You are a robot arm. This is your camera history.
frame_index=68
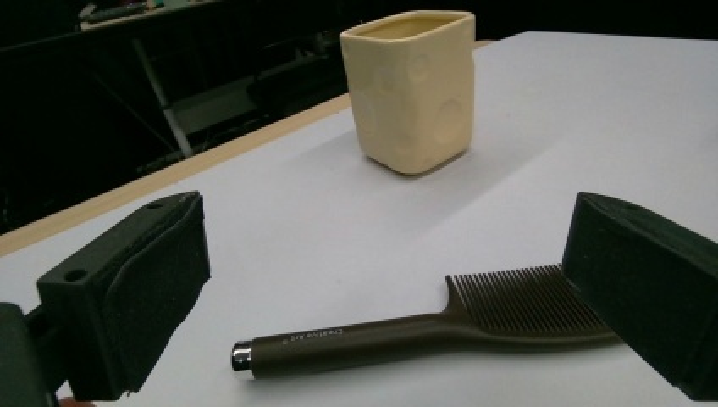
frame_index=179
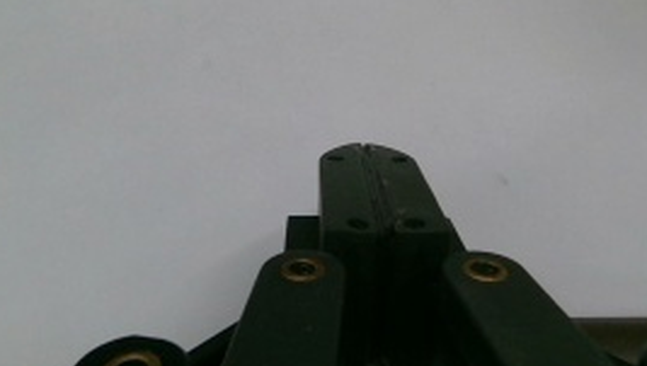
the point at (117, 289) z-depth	13.3 centimetres.
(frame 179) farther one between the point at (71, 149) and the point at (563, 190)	The point at (71, 149).
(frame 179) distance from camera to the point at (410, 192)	8.8 centimetres.
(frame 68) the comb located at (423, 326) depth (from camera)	17.5 centimetres.
